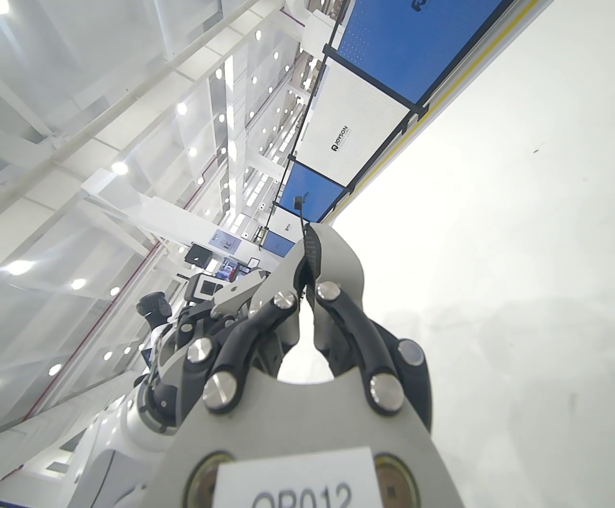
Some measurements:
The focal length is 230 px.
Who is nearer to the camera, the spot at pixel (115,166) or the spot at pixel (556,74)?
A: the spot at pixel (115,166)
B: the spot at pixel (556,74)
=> B
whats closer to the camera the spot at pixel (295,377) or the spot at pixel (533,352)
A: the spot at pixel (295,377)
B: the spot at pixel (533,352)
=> B
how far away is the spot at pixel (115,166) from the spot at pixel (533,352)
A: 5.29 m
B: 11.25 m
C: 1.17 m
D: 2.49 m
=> A
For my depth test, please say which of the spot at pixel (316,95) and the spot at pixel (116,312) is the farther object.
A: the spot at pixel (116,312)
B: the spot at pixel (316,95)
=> A
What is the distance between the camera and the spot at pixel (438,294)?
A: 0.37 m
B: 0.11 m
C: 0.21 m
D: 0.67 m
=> C
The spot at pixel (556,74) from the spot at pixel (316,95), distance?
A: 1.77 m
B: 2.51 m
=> B
